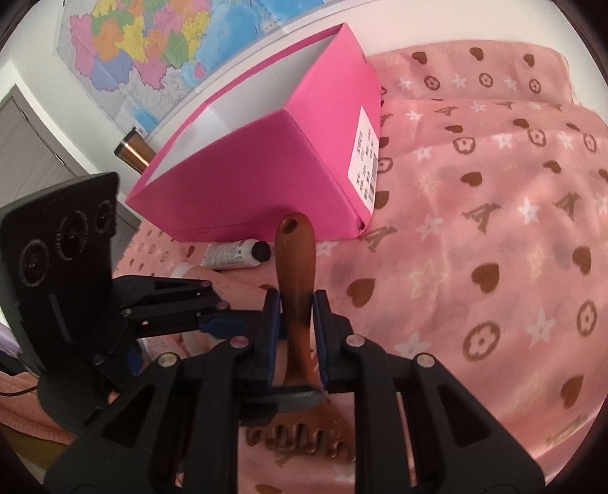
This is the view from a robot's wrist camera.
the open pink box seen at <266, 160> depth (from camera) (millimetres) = 116
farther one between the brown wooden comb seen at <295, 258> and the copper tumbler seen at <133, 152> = copper tumbler
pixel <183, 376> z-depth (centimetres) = 6.3
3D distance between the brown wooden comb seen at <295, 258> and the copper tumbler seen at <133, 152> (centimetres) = 56.0
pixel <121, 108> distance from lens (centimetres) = 49.5
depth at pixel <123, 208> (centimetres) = 121.1
